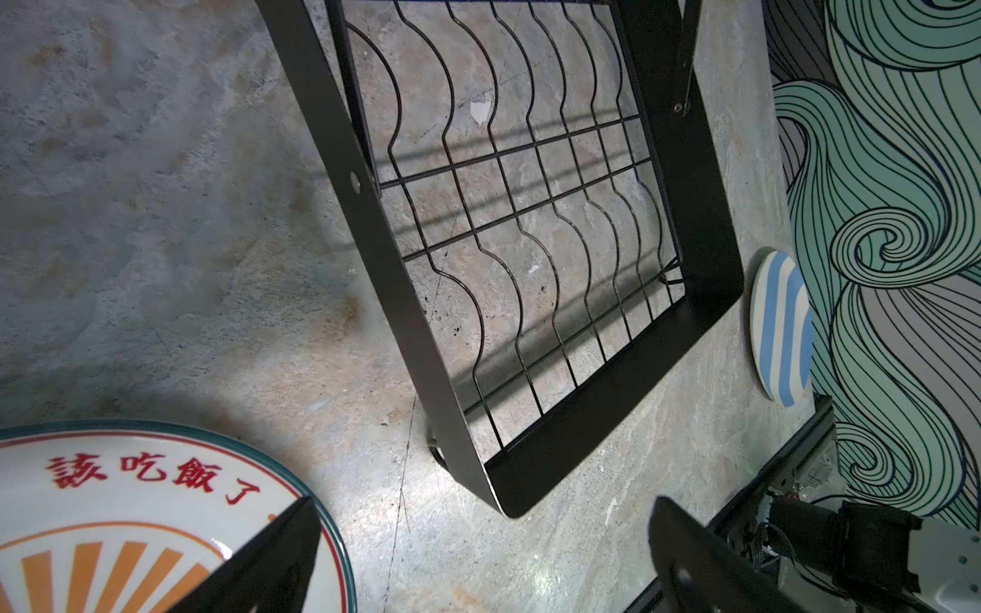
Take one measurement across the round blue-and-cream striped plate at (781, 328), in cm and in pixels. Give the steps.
Actual size ≈ 20.2 cm
Edges: (777, 251), (785, 406)
Size in the image = √((785 − 777)² + (406 − 251)²) = 155 px
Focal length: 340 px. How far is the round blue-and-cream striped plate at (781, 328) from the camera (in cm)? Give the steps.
Depth = focal length × actual size ÷ size in the image = 340 × 20.2 ÷ 155 = 44.3 cm
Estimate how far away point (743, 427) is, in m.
0.421
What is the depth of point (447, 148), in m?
0.214
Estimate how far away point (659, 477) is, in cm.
32.9
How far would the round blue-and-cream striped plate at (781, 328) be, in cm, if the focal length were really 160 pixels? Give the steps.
Depth = focal length × actual size ÷ size in the image = 160 × 20.2 ÷ 155 = 20.9 cm
